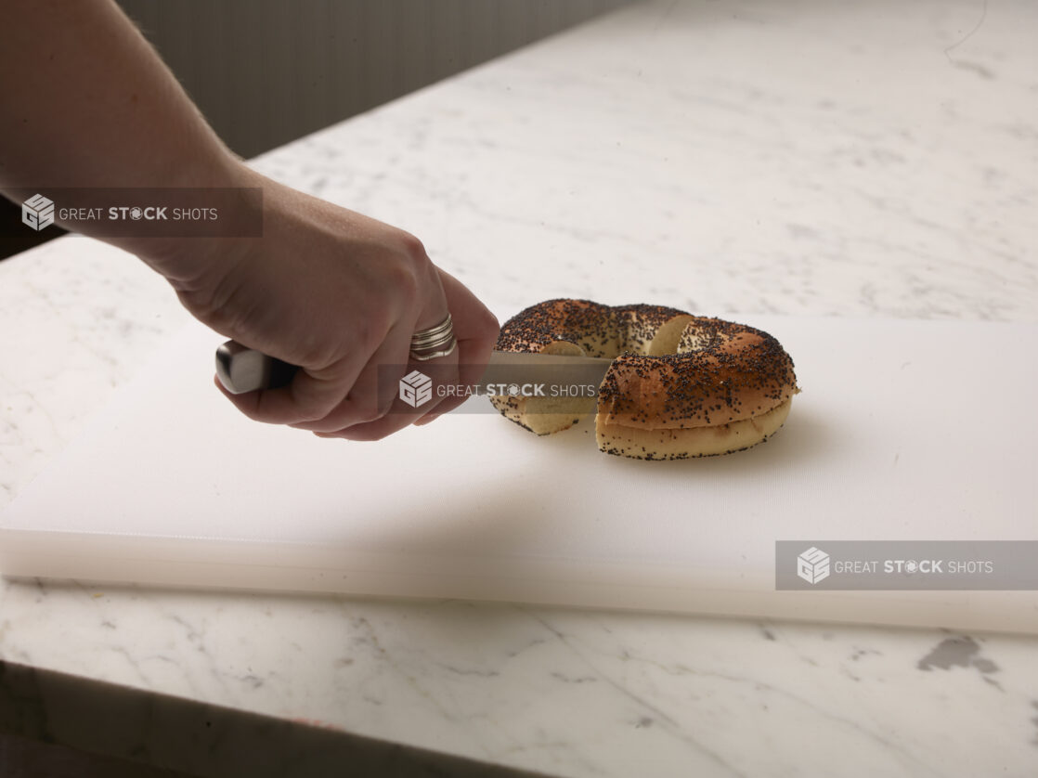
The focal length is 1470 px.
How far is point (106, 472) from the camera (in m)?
0.531
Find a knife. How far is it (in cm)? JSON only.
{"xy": [499, 369], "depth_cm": 54.7}
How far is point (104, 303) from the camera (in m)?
0.696
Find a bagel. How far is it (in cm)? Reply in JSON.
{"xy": [656, 378], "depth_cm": 53.1}
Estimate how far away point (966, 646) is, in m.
0.455
